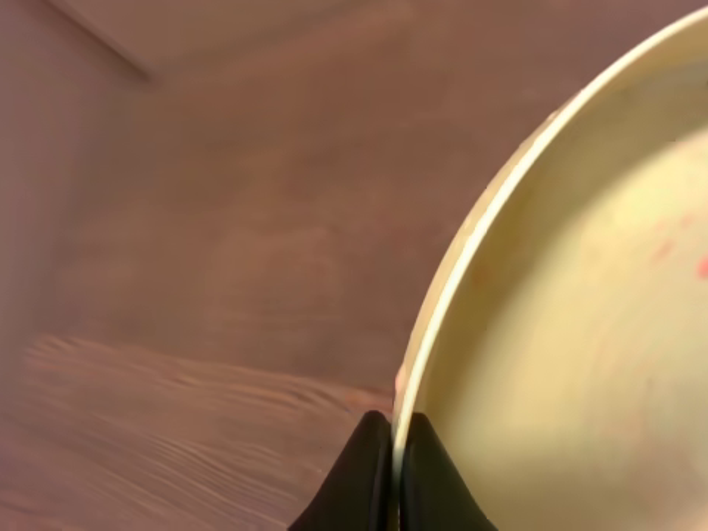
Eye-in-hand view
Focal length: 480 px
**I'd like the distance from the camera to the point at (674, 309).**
4.7 in

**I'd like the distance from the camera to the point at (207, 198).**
20.9 in

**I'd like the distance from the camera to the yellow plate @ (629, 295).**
4.6 in

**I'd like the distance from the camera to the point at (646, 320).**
4.7 in

